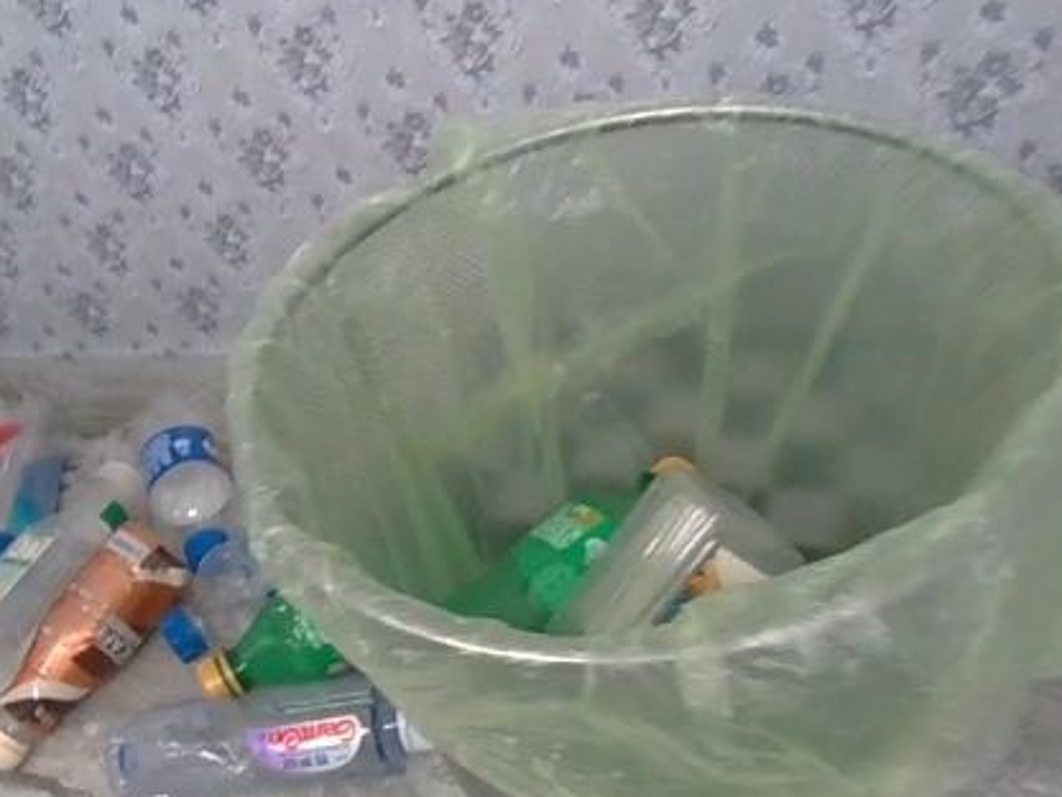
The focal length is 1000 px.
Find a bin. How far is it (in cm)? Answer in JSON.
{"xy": [887, 341], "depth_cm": 38.7}
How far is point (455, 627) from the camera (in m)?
0.247
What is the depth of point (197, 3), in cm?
64.4
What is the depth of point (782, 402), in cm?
45.5
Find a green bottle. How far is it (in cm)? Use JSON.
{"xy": [284, 647], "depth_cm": 56.6}
